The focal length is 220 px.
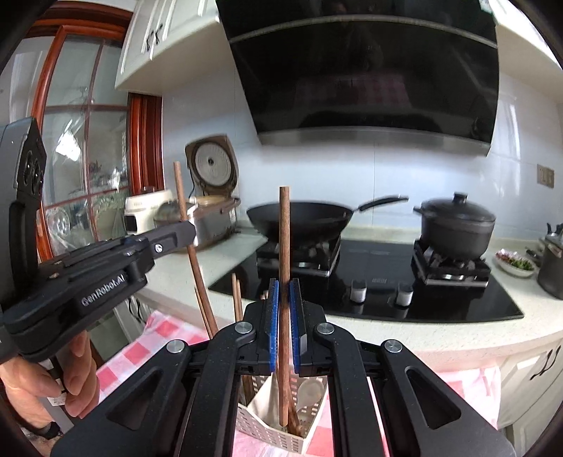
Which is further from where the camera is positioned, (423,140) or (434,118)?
(423,140)

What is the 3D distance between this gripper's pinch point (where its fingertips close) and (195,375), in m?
0.08

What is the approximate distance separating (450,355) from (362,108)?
710 mm

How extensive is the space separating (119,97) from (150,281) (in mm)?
1201

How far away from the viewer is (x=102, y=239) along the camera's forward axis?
1077mm

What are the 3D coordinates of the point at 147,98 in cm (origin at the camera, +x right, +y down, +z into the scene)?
(-86.1, -85.6, 99.2)

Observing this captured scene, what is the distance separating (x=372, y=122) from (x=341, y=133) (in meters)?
0.17

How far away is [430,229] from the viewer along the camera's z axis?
46.6cm

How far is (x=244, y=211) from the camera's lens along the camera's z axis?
103.3cm

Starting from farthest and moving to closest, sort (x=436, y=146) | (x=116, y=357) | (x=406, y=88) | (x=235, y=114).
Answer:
(x=235, y=114), (x=436, y=146), (x=406, y=88), (x=116, y=357)

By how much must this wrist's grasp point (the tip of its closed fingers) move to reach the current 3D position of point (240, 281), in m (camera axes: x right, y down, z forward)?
(-0.110, 0.089, 0.413)

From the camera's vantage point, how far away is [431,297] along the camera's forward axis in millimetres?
403

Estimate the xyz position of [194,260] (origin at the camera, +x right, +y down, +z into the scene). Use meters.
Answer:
(-0.073, 0.023, 0.168)

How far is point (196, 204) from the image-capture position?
70.1 cm

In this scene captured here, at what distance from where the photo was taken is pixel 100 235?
1064mm

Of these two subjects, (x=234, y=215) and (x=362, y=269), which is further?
(x=234, y=215)

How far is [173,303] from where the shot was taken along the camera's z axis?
47.2 centimetres

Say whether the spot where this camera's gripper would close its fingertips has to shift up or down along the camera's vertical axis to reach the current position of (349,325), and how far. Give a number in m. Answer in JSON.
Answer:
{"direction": "down", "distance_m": 0.137}

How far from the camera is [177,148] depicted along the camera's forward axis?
109.0 centimetres

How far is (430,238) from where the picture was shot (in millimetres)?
476

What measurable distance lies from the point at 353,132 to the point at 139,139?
1.20m

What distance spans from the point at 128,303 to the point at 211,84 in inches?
42.45

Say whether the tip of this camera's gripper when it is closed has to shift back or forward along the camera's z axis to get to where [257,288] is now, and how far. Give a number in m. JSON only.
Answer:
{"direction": "forward", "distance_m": 0.377}

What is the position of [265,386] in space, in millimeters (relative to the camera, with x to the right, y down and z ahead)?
(-20, 186, 214)

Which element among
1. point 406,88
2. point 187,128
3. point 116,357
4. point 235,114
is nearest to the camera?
point 116,357

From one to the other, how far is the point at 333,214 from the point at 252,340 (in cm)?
64.5

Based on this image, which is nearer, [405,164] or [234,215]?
[405,164]
